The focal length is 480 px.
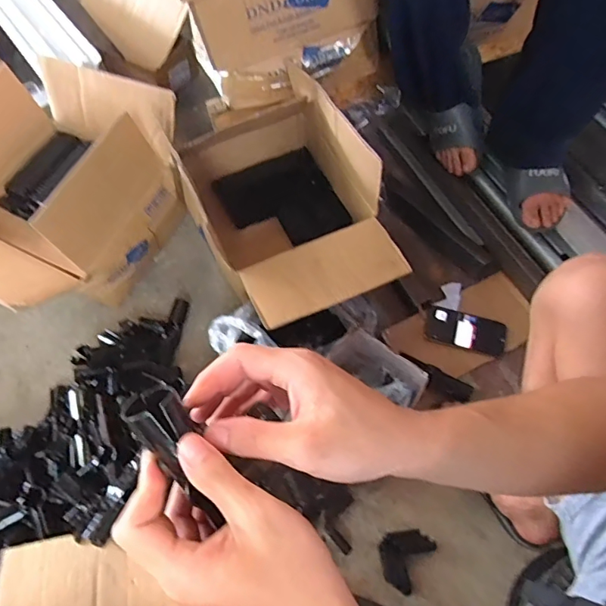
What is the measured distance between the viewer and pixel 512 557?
0.719 metres

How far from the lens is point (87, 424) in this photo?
2.339 feet

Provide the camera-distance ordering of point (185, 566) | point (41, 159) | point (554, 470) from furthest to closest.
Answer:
point (41, 159) → point (554, 470) → point (185, 566)

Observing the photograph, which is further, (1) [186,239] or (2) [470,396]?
(1) [186,239]

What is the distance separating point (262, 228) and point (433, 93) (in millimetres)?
417

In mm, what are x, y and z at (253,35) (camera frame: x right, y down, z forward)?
(-84, -453, 807)

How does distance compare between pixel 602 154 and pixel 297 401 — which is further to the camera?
pixel 602 154

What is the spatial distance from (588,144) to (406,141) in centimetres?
37.3

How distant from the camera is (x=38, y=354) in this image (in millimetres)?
930

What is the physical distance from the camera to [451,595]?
70.1cm

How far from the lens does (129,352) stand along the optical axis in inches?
33.50

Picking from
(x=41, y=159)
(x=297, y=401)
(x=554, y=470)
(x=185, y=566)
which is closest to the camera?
(x=185, y=566)

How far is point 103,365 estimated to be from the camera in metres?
0.828

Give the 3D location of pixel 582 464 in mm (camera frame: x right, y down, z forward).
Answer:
(207, 120, 351)

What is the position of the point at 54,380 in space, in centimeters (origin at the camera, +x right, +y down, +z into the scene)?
(-46.8, 14.6, 89.7)

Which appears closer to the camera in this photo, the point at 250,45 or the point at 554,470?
the point at 554,470

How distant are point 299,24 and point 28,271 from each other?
632 millimetres

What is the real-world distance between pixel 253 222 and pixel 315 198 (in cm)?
14.0

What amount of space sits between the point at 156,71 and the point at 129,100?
13.95 inches

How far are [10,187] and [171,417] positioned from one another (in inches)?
35.82

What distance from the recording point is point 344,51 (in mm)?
887

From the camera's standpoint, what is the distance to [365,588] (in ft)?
2.341

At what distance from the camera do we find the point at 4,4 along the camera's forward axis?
3.627 feet
